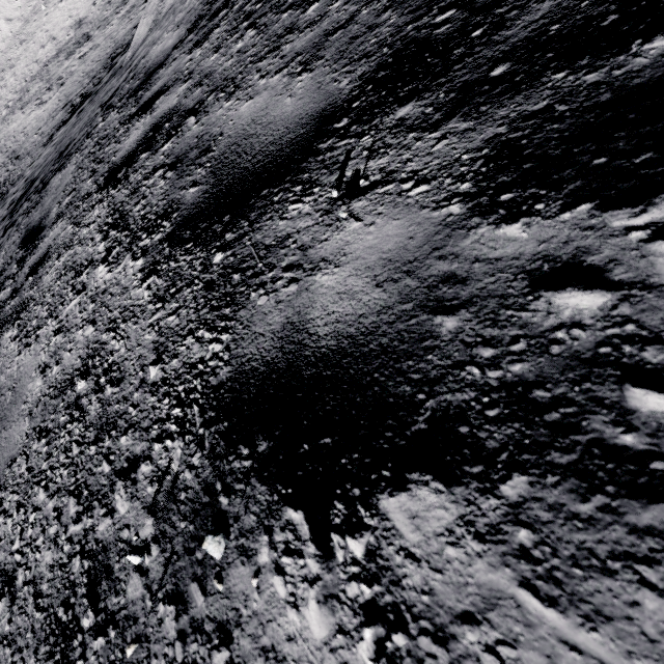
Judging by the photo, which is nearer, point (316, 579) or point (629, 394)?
point (629, 394)

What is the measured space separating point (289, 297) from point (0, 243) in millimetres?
8342

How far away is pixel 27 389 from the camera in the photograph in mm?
2012

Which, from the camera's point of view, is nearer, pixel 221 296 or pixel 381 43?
pixel 221 296

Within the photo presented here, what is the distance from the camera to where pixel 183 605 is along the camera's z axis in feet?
2.46

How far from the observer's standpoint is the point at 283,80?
5.86ft

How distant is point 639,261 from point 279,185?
1176 mm

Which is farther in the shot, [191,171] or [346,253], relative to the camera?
[191,171]

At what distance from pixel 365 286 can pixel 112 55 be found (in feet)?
106

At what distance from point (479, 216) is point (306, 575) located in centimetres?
85

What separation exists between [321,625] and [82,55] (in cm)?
4550

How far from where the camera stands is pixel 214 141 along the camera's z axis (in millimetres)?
1951

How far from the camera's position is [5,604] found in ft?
3.85

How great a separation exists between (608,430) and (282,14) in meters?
3.06

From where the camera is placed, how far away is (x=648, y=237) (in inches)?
21.9

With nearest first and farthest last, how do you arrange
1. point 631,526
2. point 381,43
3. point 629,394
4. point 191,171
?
point 631,526, point 629,394, point 381,43, point 191,171

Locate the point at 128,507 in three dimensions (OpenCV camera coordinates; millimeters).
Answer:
(-630, 543, 1025)

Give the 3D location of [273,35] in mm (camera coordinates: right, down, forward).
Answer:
(-389, -1966, 2203)

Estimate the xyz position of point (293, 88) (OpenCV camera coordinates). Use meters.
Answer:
(-0.20, -1.23, 1.67)

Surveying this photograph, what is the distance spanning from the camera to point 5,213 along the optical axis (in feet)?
38.4

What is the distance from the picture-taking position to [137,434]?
3.83 feet

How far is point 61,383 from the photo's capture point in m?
1.74

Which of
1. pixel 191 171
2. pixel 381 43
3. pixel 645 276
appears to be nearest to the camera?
pixel 645 276
